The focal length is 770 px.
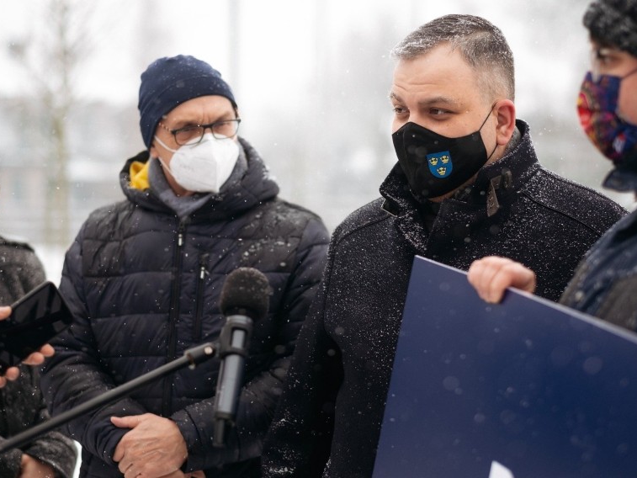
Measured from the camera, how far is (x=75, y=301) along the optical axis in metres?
2.89

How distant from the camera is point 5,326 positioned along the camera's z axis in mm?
1899

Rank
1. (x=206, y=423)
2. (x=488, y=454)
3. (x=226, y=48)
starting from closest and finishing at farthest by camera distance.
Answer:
(x=488, y=454) → (x=206, y=423) → (x=226, y=48)

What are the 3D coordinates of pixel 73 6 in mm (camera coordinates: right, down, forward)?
(-2872, -2729, 9058)

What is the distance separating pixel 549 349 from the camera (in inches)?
52.6

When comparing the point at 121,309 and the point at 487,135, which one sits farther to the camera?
the point at 121,309

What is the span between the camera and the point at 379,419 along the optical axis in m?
2.18

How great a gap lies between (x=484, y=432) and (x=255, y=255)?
1.48m

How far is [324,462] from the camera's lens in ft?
8.07

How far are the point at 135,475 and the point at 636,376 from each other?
1898mm

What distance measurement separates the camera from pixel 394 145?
221 centimetres

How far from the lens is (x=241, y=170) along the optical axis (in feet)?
9.94

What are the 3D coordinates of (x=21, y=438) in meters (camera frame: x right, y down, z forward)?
(-0.60, 0.41, 1.57)

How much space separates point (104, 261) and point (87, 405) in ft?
4.65

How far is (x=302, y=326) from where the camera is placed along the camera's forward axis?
246 centimetres

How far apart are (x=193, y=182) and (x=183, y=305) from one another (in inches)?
19.7

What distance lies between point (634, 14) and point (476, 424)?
0.80 m

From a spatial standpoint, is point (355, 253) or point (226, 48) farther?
point (226, 48)

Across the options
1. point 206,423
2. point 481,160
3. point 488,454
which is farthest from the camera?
point 206,423

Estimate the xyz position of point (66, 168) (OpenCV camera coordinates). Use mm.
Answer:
(-3104, -867, 9529)

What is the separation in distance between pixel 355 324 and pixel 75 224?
9787mm

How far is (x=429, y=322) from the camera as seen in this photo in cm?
168

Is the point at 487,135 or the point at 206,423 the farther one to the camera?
the point at 206,423
